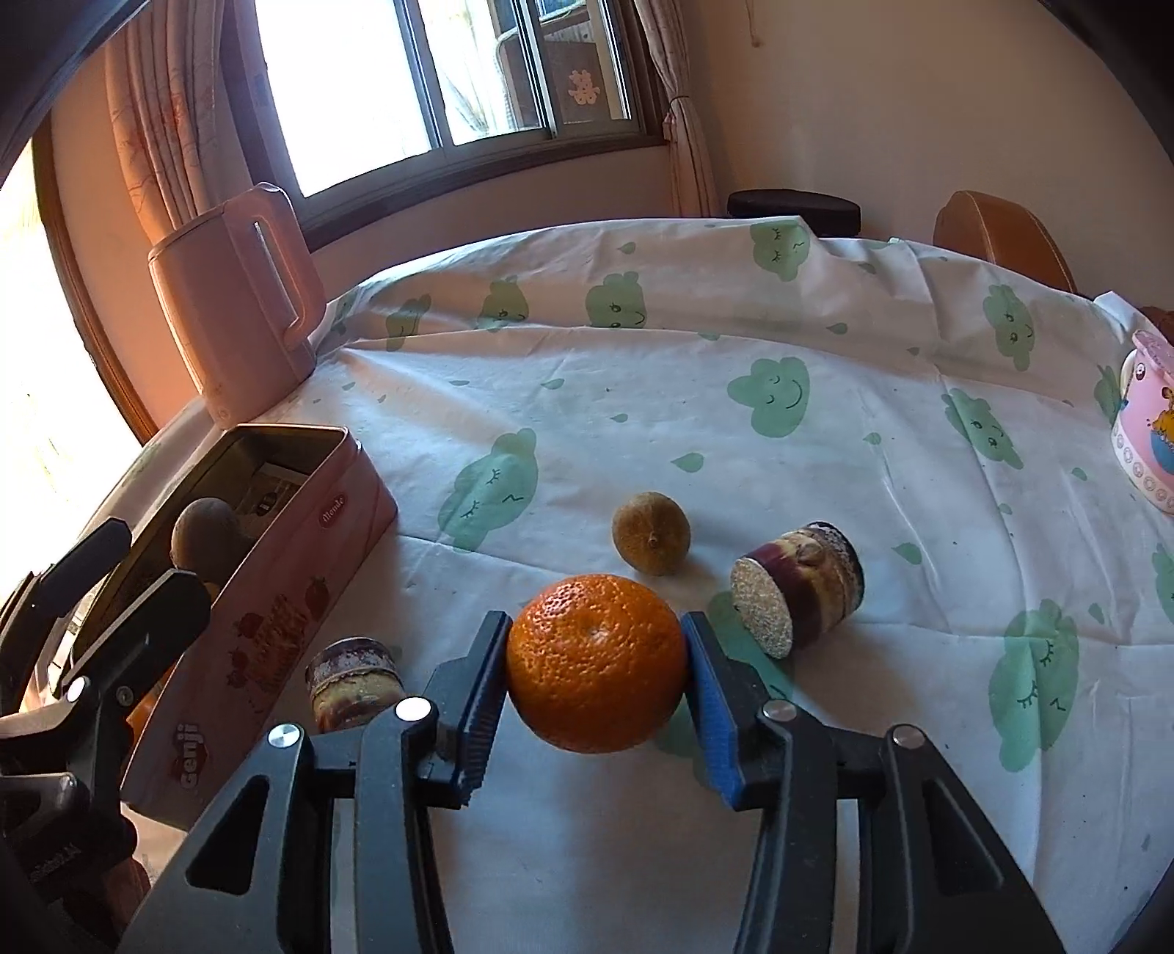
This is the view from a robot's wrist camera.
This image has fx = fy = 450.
(1) What does the orange measure across?
Solution: My estimate is 4.2cm.
(2) i wonder if the small brown fruit at (650,528) is wider than 1cm
Solution: yes
(3) Which is the more distant of the small brown fruit at (650,528) and the stool at (829,216)?
Solution: The stool sits farther back.
(4) Of the box at (234,693) and the orange, which lies nearer to the camera?
Solution: The orange is closer.
